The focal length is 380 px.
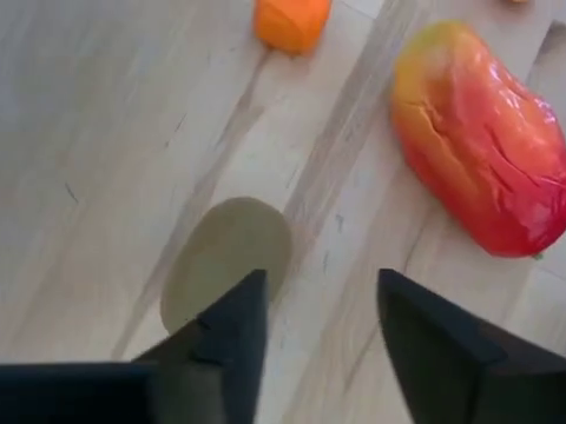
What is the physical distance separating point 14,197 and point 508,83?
239 mm

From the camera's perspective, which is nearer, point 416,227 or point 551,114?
point 551,114

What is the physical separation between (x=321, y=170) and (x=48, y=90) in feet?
0.477

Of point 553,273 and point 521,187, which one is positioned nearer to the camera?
point 521,187

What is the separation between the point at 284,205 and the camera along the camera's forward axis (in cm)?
20.0

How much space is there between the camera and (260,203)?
17.8 centimetres

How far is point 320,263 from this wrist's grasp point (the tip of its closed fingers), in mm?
91

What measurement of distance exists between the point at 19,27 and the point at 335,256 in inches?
7.89

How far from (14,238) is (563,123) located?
0.995 ft

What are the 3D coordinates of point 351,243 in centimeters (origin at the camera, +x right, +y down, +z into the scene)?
(3.6, 1.7, 20.2)

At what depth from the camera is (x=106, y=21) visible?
7.83 inches

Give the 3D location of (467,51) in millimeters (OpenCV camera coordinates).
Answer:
(81, -71, 167)

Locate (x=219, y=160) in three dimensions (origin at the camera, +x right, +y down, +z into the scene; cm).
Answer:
(-3.3, -2.7, 19.9)

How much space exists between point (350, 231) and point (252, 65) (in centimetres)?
10.3

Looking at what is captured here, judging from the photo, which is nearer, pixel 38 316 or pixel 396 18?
pixel 38 316

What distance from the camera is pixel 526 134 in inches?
6.43

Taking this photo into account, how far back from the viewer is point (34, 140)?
19.1cm

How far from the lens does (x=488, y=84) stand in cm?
16.4

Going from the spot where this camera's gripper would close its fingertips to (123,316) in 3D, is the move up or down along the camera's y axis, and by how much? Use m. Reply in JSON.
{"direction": "down", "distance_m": 0.031}

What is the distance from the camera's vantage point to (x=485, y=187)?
0.552 feet

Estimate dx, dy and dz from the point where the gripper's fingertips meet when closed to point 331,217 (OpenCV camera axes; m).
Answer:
(0.015, -0.017, 0.093)

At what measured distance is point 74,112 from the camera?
194mm

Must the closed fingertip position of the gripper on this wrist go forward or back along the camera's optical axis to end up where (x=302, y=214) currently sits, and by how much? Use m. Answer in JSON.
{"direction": "forward", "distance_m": 0.091}

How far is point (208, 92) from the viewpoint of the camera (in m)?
0.201

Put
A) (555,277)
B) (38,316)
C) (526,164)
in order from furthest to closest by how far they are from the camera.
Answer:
(555,277), (38,316), (526,164)

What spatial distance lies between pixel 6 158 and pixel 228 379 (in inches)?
7.42

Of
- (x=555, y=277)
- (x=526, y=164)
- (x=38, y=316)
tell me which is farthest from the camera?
(x=555, y=277)
